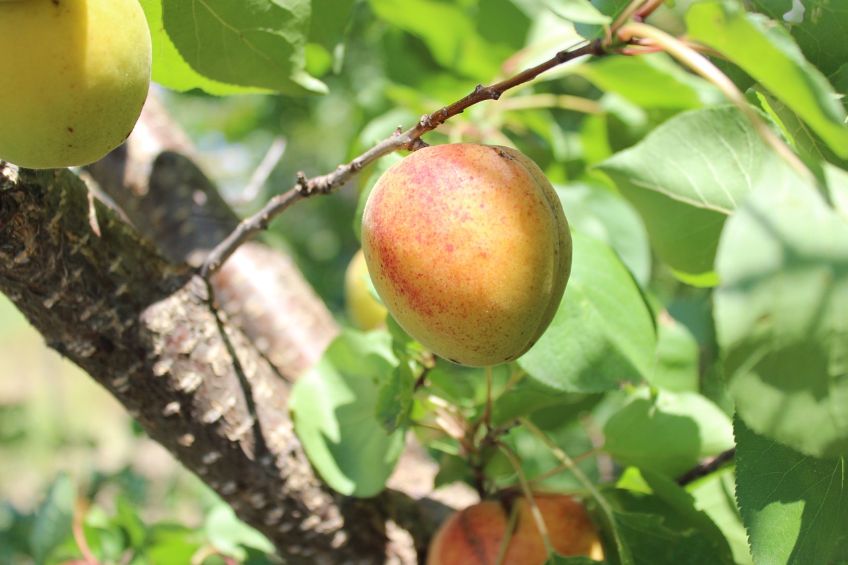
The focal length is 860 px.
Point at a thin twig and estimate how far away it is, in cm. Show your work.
Pixel: (373, 155)
Edge pixels: (200, 267), (597, 40)
Size in pixels = sqrt((597 - 200)^2 + (267 - 40)^2) = 457 px
Physical size: about 10.0 cm
Depth = focal length * physical size / size in pixels = 860 * 10.0 / 457 = 18.8 cm
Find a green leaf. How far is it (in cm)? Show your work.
Pixel: (693, 183)
Edge pixels: (651, 244), (741, 112)
Size in pixels = sqrt((741 - 651)^2 + (244 - 112)^2) = 160 px
Physical size: about 4.0 cm
Depth = focal length * physical size / size in pixels = 860 * 4.0 / 160 = 21.5 cm
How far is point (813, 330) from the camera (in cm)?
14.3
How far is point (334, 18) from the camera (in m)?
0.246
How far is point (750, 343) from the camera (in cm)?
14.3
